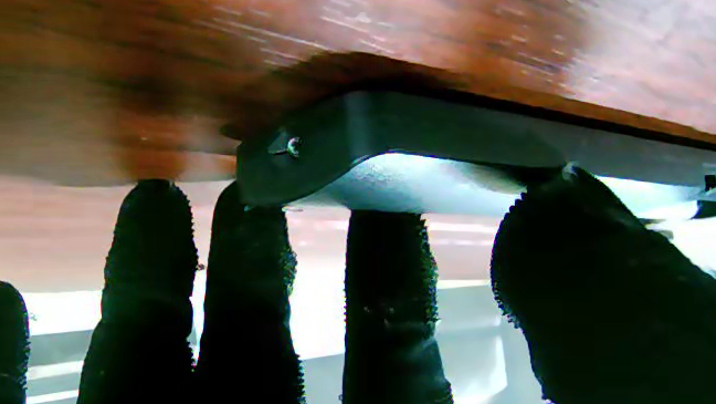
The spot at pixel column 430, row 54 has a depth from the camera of 0.083 m.
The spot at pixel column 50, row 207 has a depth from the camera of 0.147 m.
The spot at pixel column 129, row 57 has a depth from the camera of 0.069 m.
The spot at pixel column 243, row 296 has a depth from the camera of 0.109 m.
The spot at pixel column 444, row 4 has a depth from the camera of 0.070 m.
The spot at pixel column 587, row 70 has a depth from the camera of 0.097 m.
